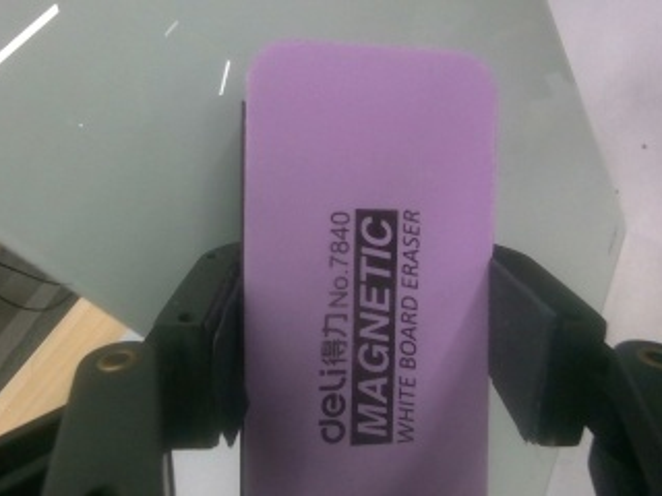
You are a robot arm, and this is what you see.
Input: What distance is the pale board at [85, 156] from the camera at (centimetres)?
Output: 9.0 cm
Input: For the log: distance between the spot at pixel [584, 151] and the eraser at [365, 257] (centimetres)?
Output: 21.4 cm
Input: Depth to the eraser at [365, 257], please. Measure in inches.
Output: 3.1 in
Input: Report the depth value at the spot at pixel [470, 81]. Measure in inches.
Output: 3.3 in
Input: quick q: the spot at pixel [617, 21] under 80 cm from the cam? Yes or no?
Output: yes
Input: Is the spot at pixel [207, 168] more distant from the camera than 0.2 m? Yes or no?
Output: no
